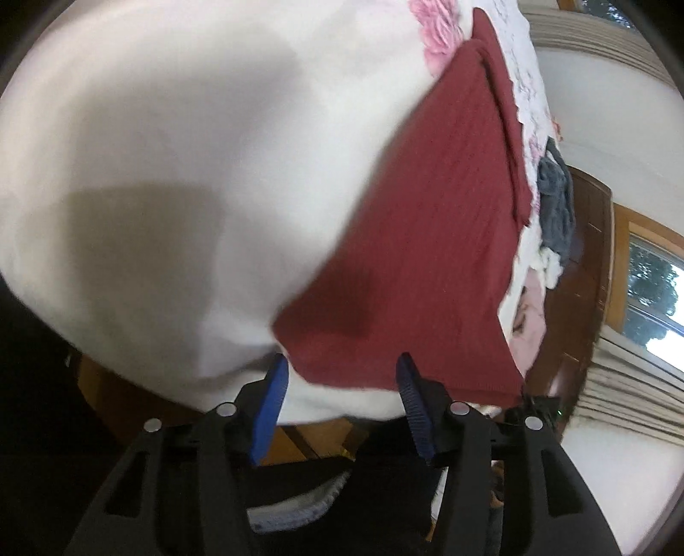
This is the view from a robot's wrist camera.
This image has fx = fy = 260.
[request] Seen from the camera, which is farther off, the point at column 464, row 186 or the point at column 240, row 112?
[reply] the point at column 464, row 186
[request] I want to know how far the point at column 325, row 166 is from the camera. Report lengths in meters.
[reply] approximately 0.100 m
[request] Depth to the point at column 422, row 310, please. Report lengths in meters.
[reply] approximately 0.205 m
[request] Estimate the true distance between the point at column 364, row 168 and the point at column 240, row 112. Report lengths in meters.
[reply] approximately 0.065 m
